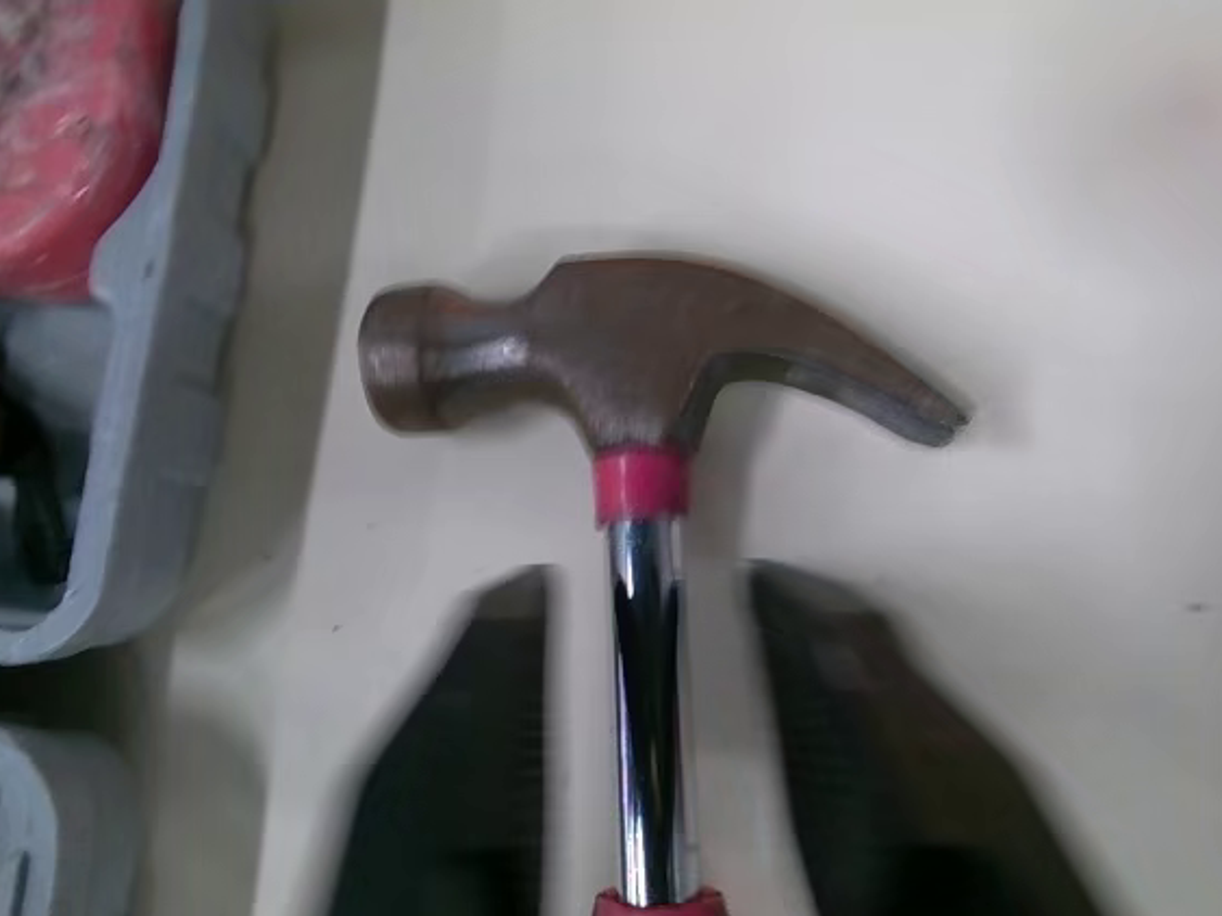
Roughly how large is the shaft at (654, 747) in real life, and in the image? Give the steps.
Physical size ≈ 4.2 cm
Opposite edges: (646, 520), (660, 904)
Size in the image = sqrt((660 - 646)^2 + (904 - 520)^2) = 384 px
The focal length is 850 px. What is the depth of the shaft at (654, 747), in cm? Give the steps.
Distance = focal length * physical size / size in the image = 850 * 4.2 / 384 = 9.3 cm
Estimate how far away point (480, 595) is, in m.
0.091
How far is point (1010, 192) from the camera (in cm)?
10.2
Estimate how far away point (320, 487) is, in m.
0.119
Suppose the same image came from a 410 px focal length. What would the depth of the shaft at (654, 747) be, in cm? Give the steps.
Distance = focal length * physical size / size in the image = 410 * 4.2 / 384 = 4.5 cm
